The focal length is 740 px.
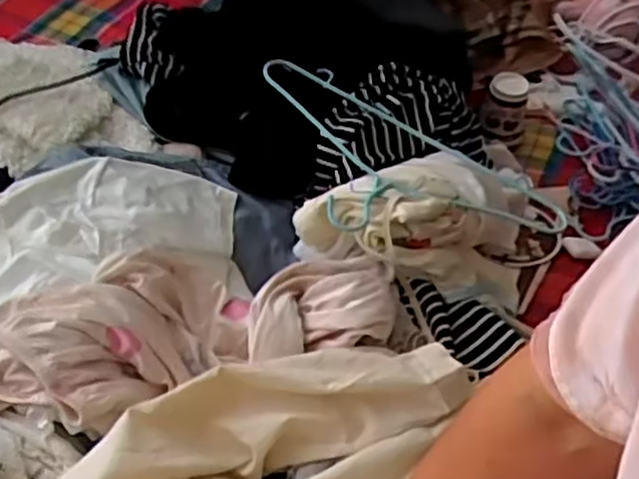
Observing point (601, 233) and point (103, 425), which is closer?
point (103, 425)

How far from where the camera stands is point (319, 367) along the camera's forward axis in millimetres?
802

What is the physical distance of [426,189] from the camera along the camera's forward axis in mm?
918

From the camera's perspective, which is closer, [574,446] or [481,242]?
[574,446]

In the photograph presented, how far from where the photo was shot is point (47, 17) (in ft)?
4.508

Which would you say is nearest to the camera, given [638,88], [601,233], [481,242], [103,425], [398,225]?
[103,425]

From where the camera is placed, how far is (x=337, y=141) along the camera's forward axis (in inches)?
38.04

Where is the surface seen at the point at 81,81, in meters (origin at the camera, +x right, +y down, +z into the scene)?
(-0.342, -0.227, 1.067)

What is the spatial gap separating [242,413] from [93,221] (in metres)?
0.285

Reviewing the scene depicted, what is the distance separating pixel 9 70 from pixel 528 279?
2.596 feet

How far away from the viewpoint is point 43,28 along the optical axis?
1.363 m

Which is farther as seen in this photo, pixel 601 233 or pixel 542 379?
pixel 601 233

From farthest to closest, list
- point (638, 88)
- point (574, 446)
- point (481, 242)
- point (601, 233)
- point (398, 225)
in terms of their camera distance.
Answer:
point (638, 88) > point (601, 233) > point (481, 242) > point (398, 225) > point (574, 446)

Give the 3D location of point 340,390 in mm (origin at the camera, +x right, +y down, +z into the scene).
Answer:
(22, 161, 791)

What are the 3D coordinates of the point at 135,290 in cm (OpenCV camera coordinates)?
(-20.5, 5.7, 82.7)

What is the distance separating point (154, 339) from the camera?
808mm

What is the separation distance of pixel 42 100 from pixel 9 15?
0.453 m

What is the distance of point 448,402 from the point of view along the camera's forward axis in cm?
81.2

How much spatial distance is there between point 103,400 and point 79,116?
43.9cm

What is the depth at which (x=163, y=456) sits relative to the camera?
71.8 centimetres

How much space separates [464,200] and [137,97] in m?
0.486

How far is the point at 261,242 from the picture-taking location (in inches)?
38.83

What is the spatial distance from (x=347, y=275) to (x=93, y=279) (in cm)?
28.4
